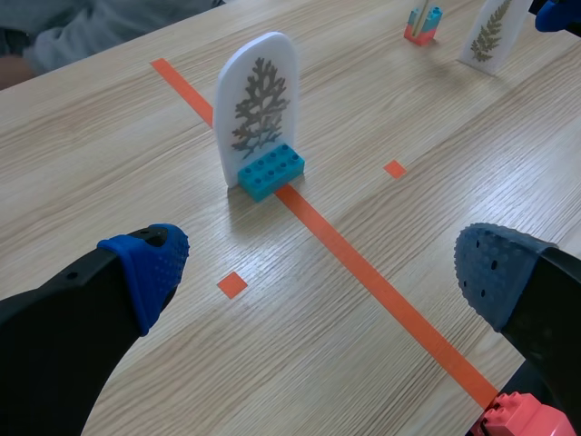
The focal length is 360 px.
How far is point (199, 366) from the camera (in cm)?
28.4
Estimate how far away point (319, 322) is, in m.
0.305
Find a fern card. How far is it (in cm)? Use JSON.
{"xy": [491, 32], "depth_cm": 45.1}
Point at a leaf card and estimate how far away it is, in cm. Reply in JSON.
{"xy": [259, 109], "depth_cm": 31.3}
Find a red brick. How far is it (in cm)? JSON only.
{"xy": [522, 420], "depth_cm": 25.3}
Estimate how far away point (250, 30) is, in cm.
52.4
